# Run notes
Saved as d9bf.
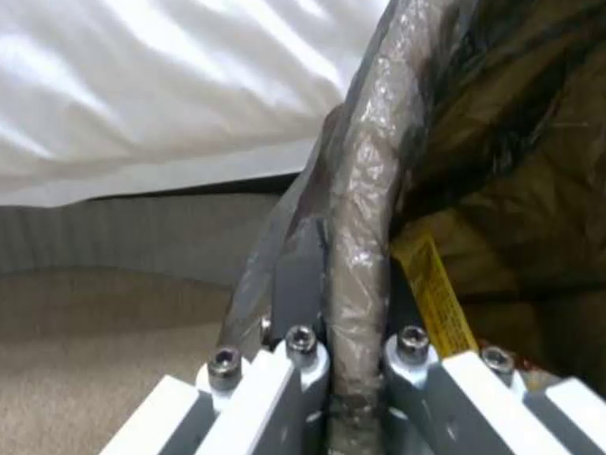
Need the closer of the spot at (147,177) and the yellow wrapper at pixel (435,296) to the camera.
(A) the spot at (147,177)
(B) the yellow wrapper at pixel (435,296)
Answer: (B) the yellow wrapper at pixel (435,296)
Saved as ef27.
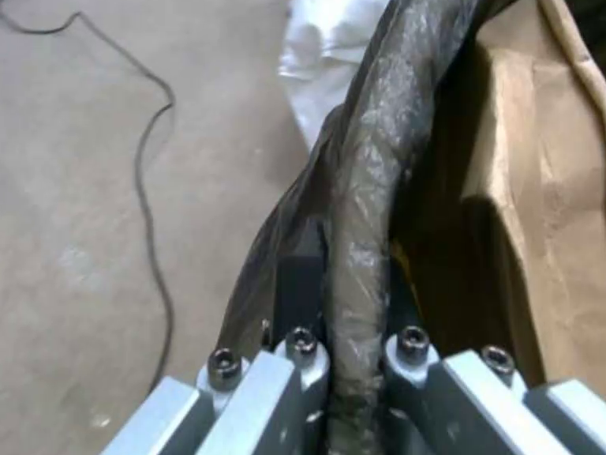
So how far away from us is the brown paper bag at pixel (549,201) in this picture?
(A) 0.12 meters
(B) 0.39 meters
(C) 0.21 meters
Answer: (A) 0.12 meters
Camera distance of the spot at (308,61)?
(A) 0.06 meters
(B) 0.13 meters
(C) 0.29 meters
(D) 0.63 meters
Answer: (D) 0.63 meters
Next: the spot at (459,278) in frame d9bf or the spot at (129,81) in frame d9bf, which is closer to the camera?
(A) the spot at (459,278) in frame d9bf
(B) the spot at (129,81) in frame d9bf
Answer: (A) the spot at (459,278) in frame d9bf
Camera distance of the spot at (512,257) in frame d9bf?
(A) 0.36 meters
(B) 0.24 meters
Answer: (B) 0.24 meters
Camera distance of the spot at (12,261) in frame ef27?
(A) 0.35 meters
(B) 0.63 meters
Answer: (B) 0.63 meters
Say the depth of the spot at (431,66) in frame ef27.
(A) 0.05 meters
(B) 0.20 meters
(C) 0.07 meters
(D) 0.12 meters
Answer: (D) 0.12 meters
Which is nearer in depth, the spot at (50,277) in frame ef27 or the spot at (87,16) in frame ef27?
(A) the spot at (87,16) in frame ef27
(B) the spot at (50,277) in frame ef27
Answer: (B) the spot at (50,277) in frame ef27
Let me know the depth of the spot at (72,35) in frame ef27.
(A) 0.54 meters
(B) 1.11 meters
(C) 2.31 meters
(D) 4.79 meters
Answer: (B) 1.11 meters
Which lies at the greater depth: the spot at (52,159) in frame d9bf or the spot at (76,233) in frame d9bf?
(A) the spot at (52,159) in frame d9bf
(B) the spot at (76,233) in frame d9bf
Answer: (B) the spot at (76,233) in frame d9bf
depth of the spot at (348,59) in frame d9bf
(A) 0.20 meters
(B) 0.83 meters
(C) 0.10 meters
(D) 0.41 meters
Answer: (D) 0.41 meters
